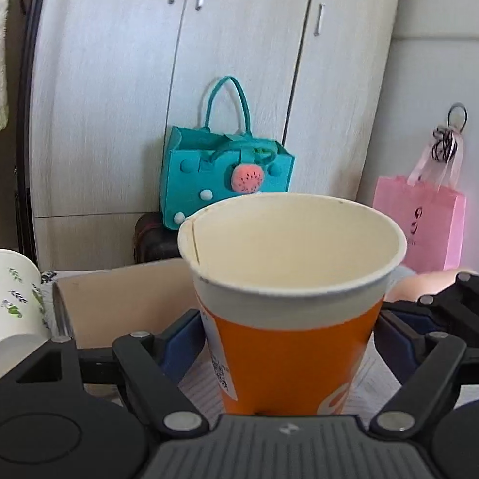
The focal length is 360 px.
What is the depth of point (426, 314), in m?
0.16
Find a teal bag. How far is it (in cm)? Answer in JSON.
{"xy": [226, 175], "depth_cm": 75.5}
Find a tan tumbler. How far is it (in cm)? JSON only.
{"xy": [122, 306], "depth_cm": 17.8}
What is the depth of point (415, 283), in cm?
31.0
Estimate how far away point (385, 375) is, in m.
0.26
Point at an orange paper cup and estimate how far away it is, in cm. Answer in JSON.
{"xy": [292, 320], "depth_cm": 10.1}
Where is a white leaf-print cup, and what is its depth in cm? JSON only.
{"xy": [3, 301], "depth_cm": 16.4}
